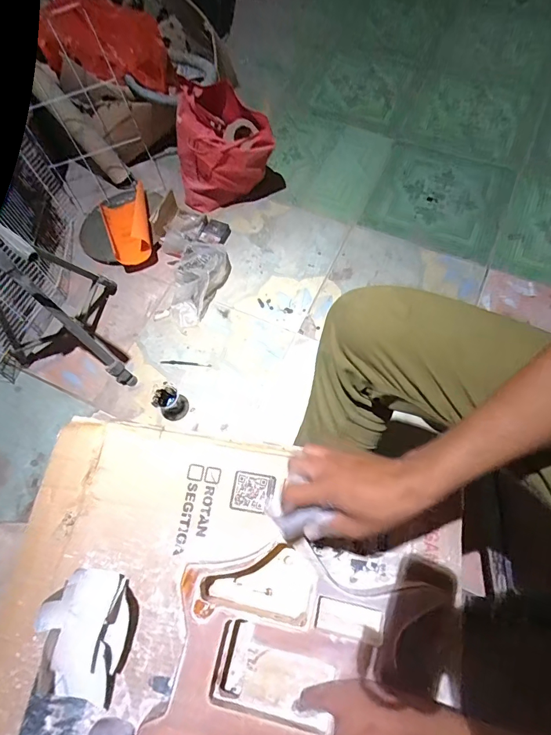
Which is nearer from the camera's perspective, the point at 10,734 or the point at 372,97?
the point at 10,734

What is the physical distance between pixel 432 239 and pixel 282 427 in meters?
0.685

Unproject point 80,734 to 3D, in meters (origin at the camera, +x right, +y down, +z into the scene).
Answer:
(-0.207, 0.388, 0.435)

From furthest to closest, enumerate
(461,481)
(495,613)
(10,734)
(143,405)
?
(143,405), (495,613), (10,734), (461,481)

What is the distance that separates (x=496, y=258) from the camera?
1130 mm

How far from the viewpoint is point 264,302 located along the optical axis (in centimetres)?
113.0

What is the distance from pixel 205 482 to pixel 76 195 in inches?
45.58

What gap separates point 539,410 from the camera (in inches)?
13.53

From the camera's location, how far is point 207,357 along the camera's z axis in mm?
1084

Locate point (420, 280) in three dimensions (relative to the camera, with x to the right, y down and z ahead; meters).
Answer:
(0.406, -0.244, 1.146)

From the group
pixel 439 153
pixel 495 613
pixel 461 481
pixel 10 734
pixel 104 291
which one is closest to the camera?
pixel 461 481

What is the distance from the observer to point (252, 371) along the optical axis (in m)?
1.062

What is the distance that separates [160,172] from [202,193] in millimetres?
201

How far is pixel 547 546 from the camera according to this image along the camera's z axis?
81.5 centimetres

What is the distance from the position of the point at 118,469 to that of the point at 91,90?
44.36 inches

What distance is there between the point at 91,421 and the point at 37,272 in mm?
669

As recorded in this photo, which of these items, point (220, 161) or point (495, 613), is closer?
point (495, 613)

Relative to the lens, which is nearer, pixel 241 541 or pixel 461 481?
pixel 461 481

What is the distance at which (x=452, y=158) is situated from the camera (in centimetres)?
130.9

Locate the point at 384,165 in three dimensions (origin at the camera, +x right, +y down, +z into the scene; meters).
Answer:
(0.343, -0.632, 1.286)

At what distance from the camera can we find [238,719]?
1.334 feet

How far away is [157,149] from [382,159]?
0.713 meters

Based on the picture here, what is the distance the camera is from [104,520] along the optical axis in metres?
0.510
